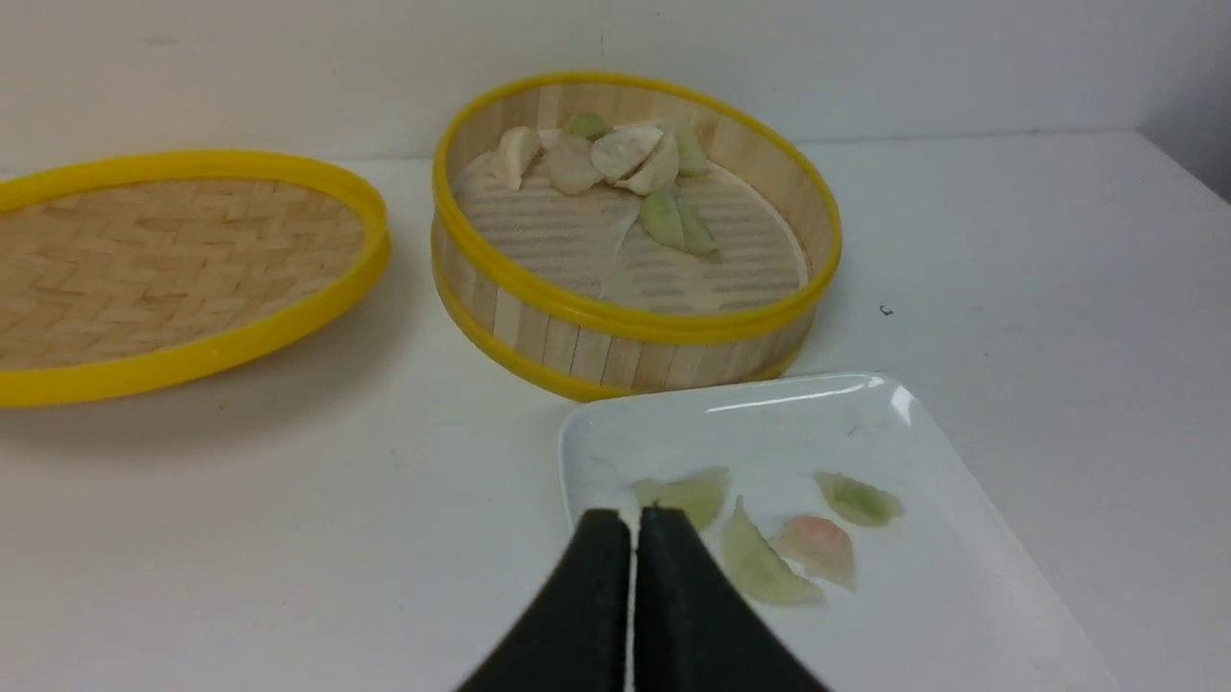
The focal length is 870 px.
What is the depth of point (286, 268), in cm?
46.3
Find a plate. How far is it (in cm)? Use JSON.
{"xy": [955, 621], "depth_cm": 43.2}
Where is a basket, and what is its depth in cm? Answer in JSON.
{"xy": [626, 318], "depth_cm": 44.8}
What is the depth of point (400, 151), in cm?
62.5
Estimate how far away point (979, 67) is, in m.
0.751
